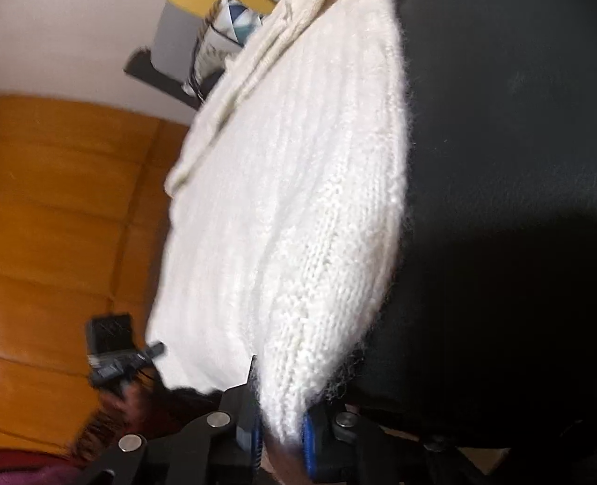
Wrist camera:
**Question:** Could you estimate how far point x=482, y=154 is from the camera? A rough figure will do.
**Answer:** Roughly 8 centimetres.

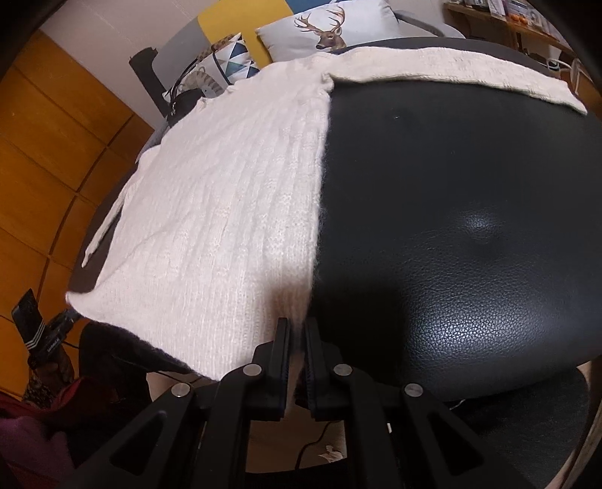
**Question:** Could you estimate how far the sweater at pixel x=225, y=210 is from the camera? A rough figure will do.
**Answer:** Roughly 19 centimetres.

